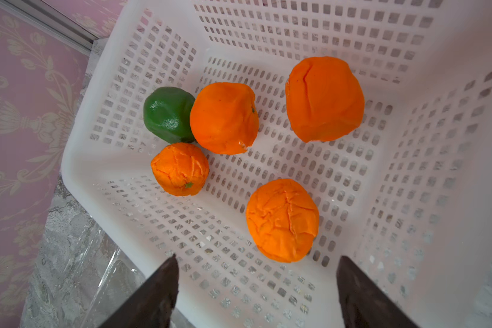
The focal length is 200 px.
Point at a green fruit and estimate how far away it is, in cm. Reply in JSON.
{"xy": [168, 105], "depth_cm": 23.1}
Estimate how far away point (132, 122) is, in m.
0.258
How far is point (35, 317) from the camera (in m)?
0.371
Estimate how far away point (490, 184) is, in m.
0.097
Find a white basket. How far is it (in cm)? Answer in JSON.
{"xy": [412, 185], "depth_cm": 15.1}
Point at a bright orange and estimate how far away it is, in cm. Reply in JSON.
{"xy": [324, 96], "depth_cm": 17.3}
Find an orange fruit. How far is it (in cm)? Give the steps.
Location: (223, 112)
Endpoints: (190, 118), (258, 118)
Apparent span = 258 − 190 = 68 px
Physical span ≈ 7.4 cm
Depth = focal length × physical span / apparent span = 200 × 7.4 / 68 = 21.8 cm
